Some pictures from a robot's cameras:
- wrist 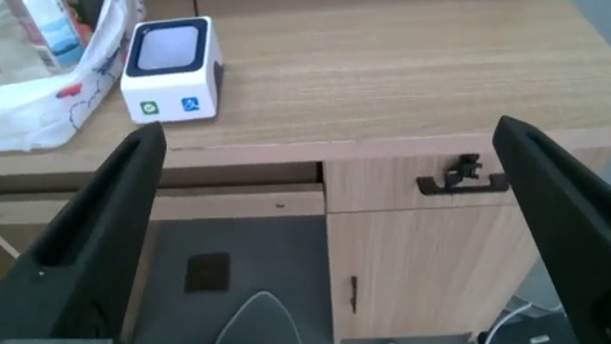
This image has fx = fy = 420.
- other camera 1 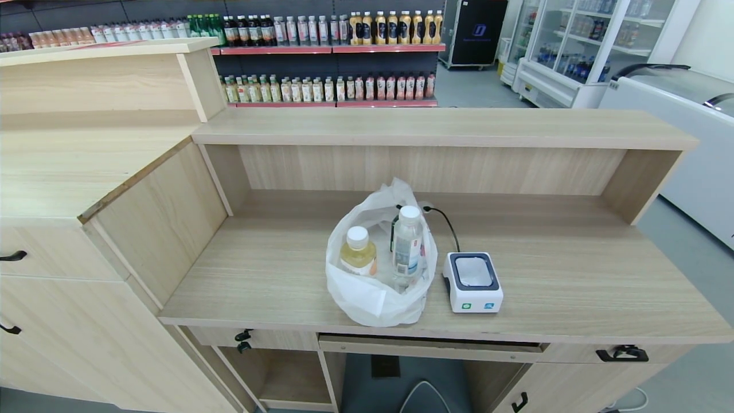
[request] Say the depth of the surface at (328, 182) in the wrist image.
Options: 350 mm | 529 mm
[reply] 529 mm
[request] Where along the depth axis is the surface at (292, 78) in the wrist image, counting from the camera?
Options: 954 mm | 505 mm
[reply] 505 mm
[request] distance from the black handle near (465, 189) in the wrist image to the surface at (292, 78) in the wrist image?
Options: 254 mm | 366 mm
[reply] 254 mm
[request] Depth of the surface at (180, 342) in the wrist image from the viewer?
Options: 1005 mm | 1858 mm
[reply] 1005 mm
